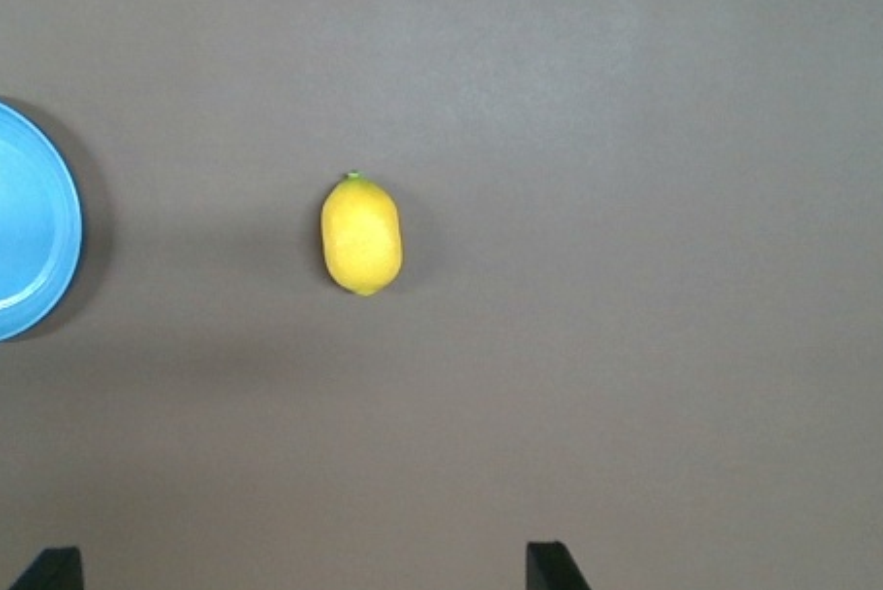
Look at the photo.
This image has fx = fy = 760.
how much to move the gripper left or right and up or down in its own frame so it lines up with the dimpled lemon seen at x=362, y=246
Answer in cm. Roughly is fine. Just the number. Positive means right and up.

(2, 4)

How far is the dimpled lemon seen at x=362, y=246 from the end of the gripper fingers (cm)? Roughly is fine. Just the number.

38

